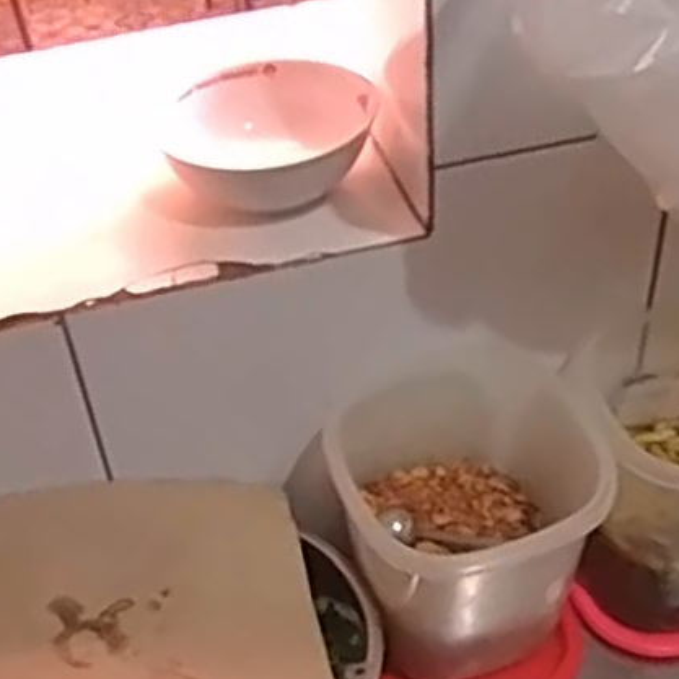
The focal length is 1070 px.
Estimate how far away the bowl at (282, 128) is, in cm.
73.1
